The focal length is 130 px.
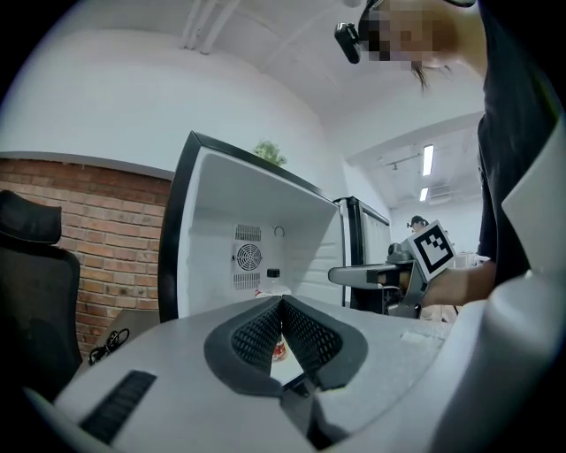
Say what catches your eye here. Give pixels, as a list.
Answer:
- bottle (271,285)

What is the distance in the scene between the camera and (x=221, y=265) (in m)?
0.346

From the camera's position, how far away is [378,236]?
45.9 cm

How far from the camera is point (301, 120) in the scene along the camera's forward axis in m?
1.270

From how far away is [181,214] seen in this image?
0.440 feet

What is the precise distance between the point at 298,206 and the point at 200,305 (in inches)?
14.70

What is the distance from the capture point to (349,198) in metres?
0.375

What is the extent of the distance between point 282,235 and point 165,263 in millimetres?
407

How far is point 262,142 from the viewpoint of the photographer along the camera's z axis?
0.461 m

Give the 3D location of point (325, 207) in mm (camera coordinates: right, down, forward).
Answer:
(125, -60, 375)

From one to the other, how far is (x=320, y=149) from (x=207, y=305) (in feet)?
5.566

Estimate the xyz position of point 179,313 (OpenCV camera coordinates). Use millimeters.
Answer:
(-117, 97, 114)

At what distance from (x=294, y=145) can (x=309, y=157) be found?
0.202 meters

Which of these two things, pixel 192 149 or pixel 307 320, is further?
pixel 192 149

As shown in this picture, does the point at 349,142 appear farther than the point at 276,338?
Yes

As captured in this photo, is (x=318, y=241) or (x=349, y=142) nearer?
(x=318, y=241)

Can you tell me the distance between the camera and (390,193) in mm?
3314

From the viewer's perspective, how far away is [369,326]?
5.2 cm
